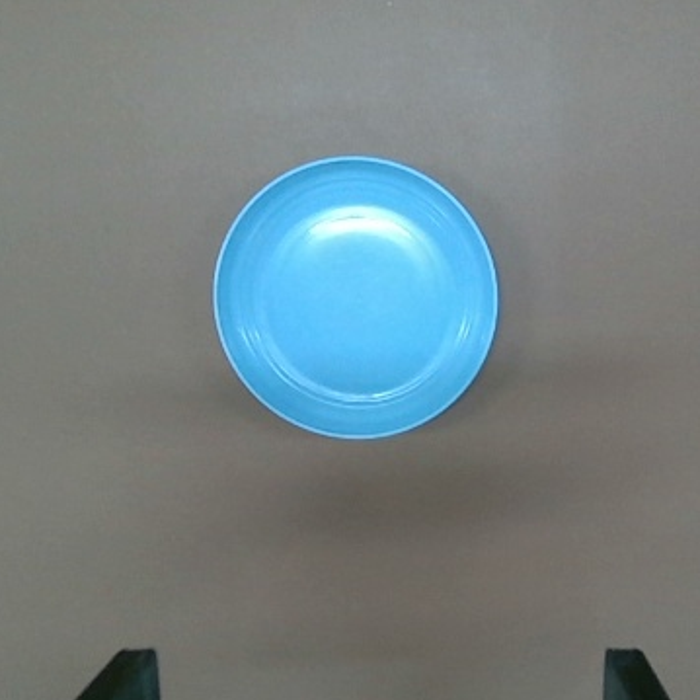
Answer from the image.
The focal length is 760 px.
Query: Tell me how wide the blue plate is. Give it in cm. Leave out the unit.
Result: 19.6
